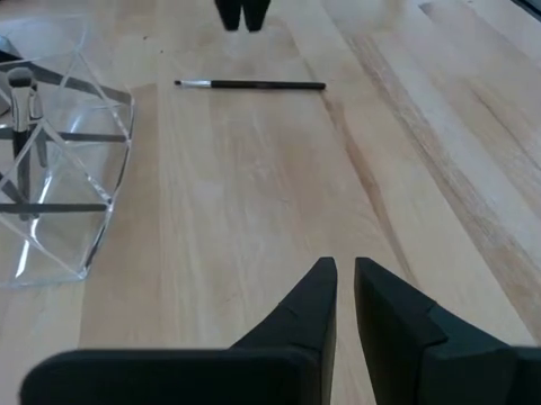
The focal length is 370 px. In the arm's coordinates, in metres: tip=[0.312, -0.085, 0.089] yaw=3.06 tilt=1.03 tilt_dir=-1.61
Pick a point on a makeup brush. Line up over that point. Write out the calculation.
Makeup brush: pixel (18, 74)
Spot straight below the gripper: (340, 364)
Gap right in the image: about -0.131 m
Gap up in the image: about 0.087 m
Image right, in the arm's axes = (cos(yaw), sin(yaw)) = (cos(3.06), sin(3.06)) = (-0.997, 0.082)
Image up, in the arm's axes = (-sin(yaw), cos(yaw)) = (-0.082, -0.997)
Move = gap right * image right + gap up * image up = -0.131 * (-0.997, 0.082) + 0.087 * (-0.082, -0.997) = (0.123, -0.097) m
New position = tip + move = (0.312, -0.085) + (0.123, -0.097) = (0.435, -0.182) m
Length of the move = sqrt(0.123^2 + (-0.097)^2) = 0.157 m
Lined up before the move (within 0.02 m)? 0.157 >= 0.02, so no
